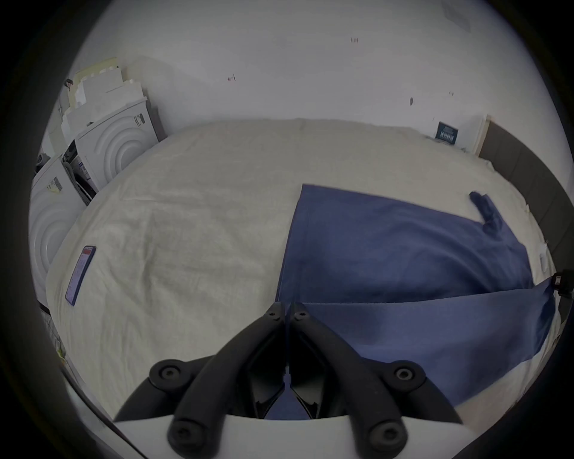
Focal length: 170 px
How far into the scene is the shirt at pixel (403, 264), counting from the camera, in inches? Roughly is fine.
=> 7 in
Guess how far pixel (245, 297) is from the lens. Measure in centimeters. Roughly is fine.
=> 18 cm
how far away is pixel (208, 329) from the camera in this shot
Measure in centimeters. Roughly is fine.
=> 15 cm
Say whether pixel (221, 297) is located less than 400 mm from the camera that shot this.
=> yes
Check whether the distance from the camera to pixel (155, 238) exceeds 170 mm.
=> yes
